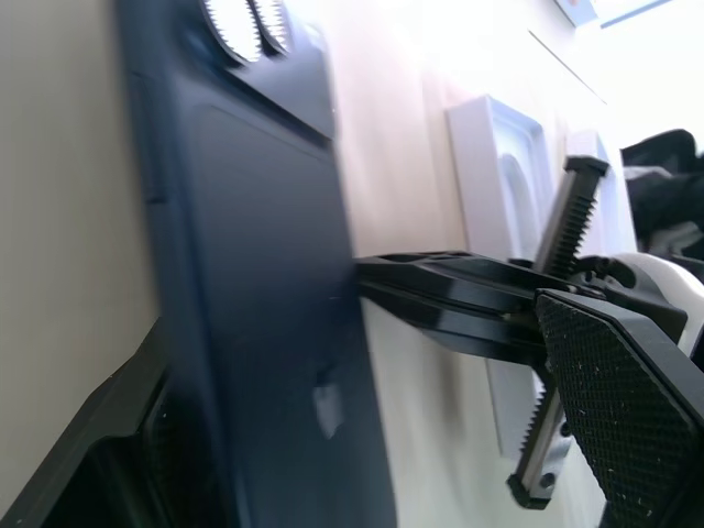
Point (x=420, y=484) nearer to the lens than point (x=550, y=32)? Yes
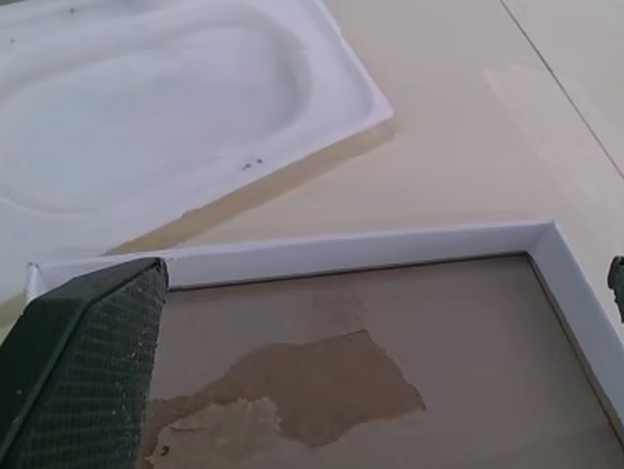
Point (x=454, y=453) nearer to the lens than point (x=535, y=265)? Yes
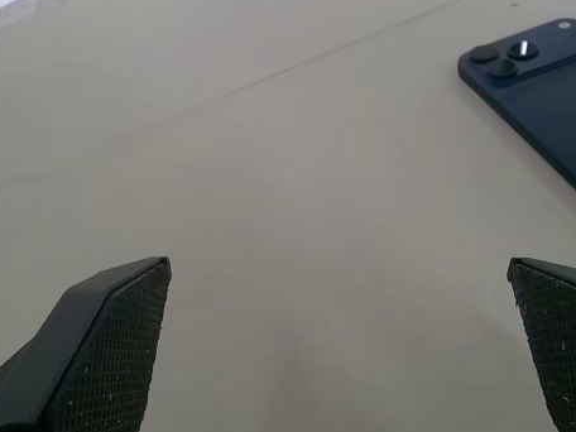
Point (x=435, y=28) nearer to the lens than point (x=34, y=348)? No
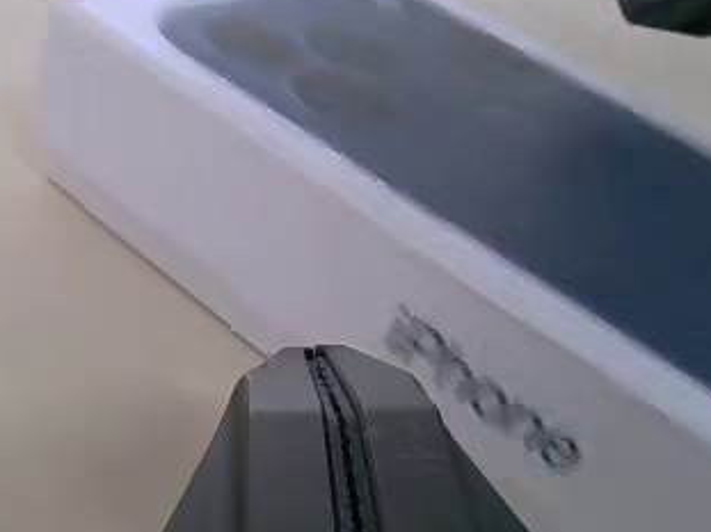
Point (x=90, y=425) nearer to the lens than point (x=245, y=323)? Yes
